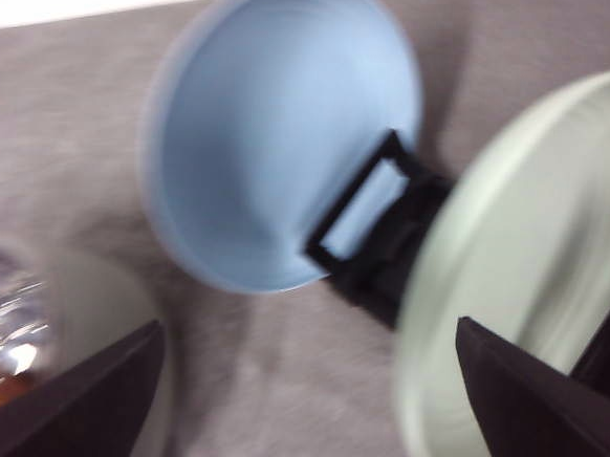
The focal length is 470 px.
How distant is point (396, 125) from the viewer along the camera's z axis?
340 mm

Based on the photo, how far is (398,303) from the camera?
0.339 meters

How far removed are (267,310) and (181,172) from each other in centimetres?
15.5

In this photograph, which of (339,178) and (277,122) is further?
(339,178)

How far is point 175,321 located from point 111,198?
6.57 inches

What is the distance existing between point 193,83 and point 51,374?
0.594 feet

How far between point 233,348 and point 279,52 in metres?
0.230

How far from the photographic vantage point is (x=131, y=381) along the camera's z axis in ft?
0.341

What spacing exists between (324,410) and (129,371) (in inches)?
10.47

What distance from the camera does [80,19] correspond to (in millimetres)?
648

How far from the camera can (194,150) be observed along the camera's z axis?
0.921ft

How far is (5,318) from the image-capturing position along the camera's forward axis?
372 mm

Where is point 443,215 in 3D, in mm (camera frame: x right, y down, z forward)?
(50, -5, 171)

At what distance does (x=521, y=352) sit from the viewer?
10.4 centimetres

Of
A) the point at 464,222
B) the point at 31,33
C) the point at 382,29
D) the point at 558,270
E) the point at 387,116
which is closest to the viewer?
the point at 464,222

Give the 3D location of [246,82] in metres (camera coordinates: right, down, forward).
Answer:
(-0.036, -0.090, 0.290)

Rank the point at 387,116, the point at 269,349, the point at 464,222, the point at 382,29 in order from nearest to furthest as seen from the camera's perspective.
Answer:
the point at 464,222, the point at 382,29, the point at 387,116, the point at 269,349

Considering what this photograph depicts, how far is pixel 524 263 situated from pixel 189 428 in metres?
0.277

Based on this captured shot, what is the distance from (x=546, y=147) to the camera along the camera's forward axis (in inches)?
8.26

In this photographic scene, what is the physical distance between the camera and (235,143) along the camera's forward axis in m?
0.302

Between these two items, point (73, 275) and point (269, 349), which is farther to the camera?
point (269, 349)

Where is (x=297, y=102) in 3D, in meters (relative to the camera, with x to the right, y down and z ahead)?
(-0.005, -0.085, 0.317)

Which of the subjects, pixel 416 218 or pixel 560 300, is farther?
pixel 416 218
